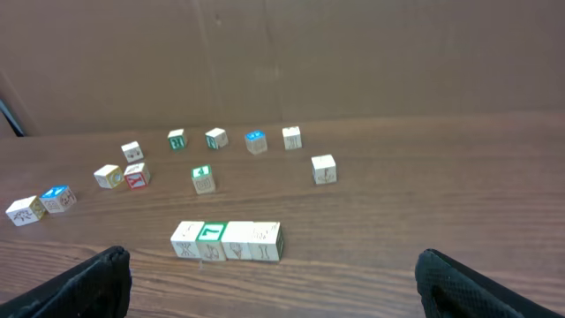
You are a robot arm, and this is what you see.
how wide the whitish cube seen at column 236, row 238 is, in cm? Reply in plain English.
Side to side, the width of the whitish cube seen at column 236, row 238 is about 2.9 cm.
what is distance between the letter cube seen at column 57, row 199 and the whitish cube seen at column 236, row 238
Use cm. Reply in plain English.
From the letter cube seen at column 57, row 199 to the whitish cube seen at column 236, row 238 it is 32.7 cm.
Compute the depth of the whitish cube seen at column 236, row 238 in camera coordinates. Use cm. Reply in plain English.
Measured from the camera, the whitish cube seen at column 236, row 238 is 30.0 cm away.
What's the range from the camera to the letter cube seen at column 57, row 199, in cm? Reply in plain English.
In this image, the depth of the letter cube seen at column 57, row 199 is roughly 43.7 cm.
